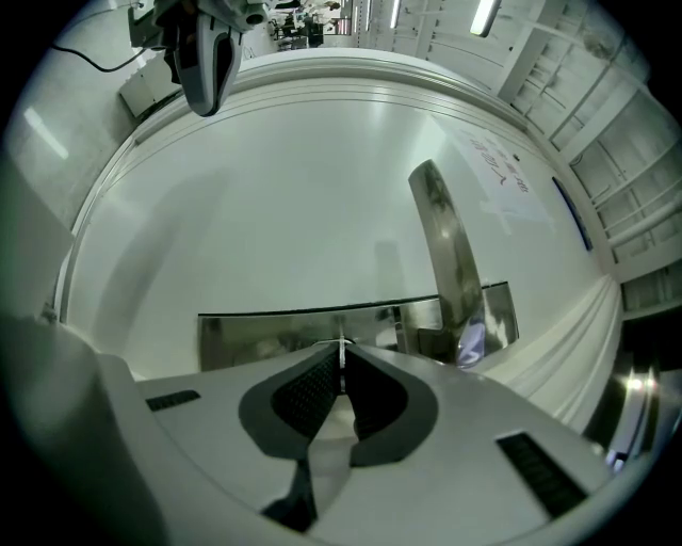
1. How much more remote from the camera is the surface at (307, 310) than the handle at (442, 246)?
(A) 1.1 in
(B) 3.2 in
(C) 1.9 in
C
2. How much more remote from the camera is the surface at (391, 153) than the surface at (278, 246)?
(A) 6.4 in
(B) 2.0 in
(C) 1.2 in
(D) 3.6 in
B
3. How much more remote from the camera is the surface at (333, 226) than the surface at (304, 308)?
(A) 0.6 in
(B) 1.9 in
(C) 3.5 in
(D) 1.0 in
D
4. Tell me whether the surface at (326, 260) is closer to the camera than the lock plate at (268, 336).
(A) Yes
(B) No
B
5. What distance is the surface at (210, 325) from the camera at?
(A) 4.8 in
(B) 9.0 in
(C) 32.1 in
(D) 17.0 in
A
